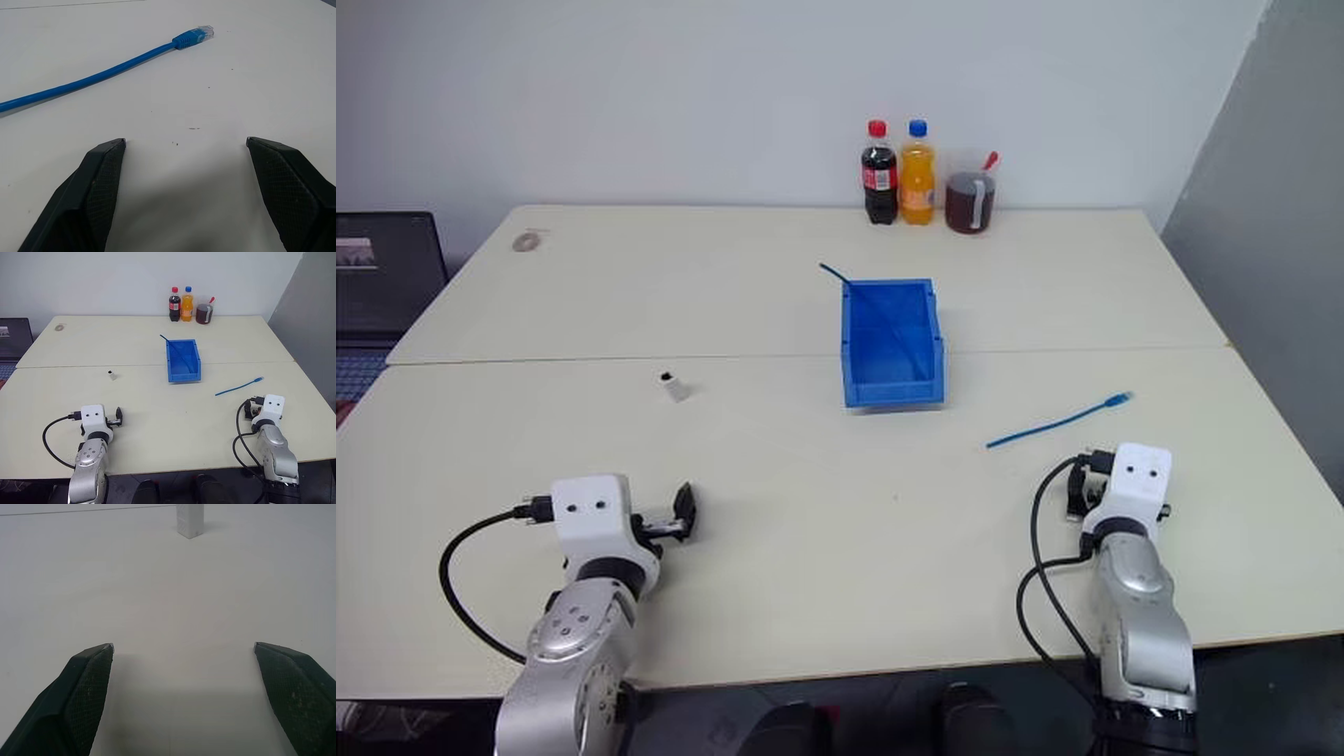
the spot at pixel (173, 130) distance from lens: 4.4 inches
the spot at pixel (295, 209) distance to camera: 2.5 inches
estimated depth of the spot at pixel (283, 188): 2.8 inches
